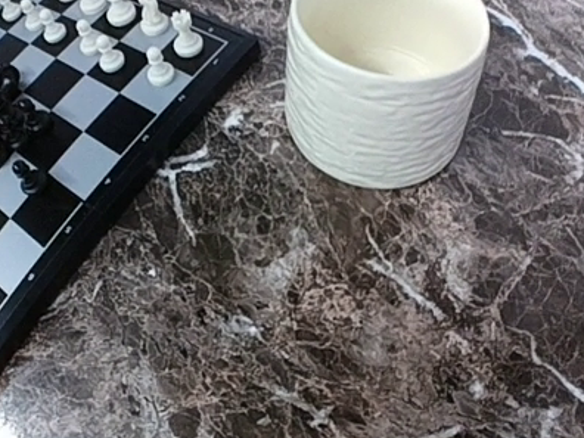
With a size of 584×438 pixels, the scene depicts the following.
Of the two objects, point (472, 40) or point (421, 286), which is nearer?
point (472, 40)

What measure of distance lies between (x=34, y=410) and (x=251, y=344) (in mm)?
119

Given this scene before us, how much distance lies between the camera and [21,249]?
0.241 m

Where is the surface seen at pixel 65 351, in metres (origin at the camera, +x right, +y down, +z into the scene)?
(-0.116, 0.068, 0.235)

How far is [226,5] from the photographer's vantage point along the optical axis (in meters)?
0.331

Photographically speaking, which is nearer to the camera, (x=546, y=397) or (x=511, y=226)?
(x=546, y=397)

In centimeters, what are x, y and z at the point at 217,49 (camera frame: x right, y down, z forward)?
(-4.4, -10.2, 29.1)

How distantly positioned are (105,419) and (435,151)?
0.209 meters

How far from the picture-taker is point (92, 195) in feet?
0.831

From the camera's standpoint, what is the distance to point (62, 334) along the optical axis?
239 mm

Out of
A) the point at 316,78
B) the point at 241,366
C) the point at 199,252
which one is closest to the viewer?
the point at 316,78

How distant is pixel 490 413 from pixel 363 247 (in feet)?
0.345

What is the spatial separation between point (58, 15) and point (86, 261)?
0.613ft

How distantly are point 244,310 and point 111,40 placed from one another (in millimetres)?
194

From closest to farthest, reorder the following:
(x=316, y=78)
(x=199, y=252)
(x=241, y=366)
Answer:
(x=316, y=78), (x=241, y=366), (x=199, y=252)

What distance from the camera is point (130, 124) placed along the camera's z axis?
27.1 cm

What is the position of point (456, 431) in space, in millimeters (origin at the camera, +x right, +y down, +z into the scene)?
(78, 99, 216)

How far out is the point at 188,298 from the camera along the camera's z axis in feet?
0.807

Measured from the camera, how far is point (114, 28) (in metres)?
0.304

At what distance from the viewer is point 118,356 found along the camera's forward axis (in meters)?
0.235

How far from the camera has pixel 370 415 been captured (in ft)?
0.724

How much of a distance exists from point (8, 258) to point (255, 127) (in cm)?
15.7

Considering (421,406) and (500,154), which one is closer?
(421,406)
